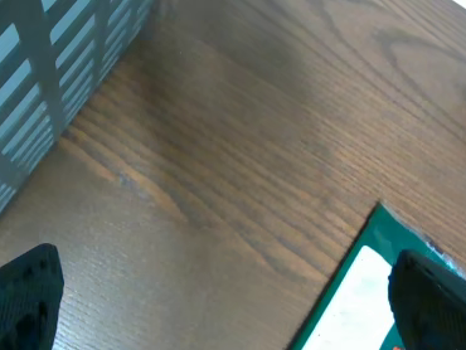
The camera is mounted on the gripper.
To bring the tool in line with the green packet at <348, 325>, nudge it right.
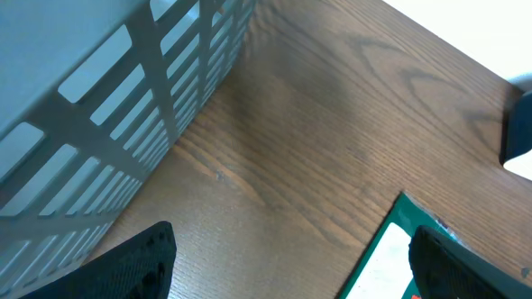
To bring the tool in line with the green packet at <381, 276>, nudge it right.
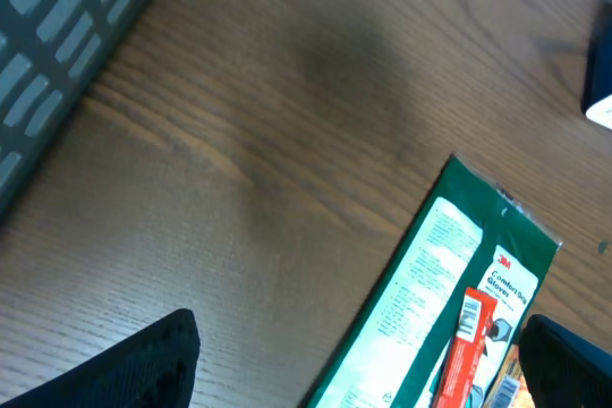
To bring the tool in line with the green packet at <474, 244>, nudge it right.
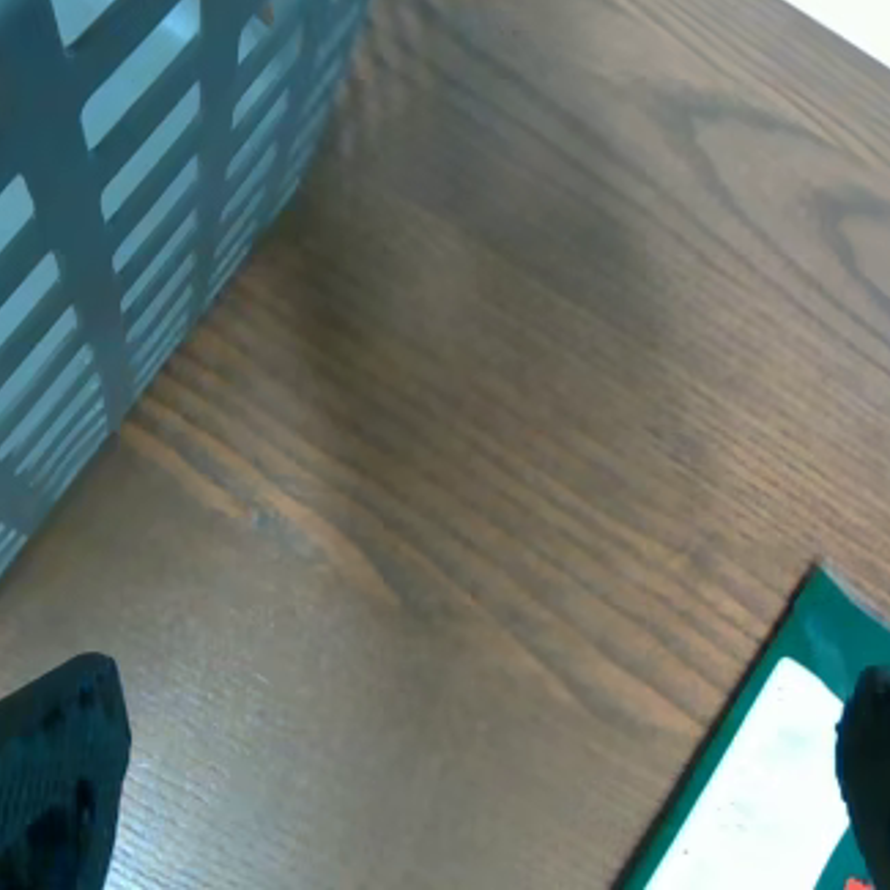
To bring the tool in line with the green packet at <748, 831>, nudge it right.
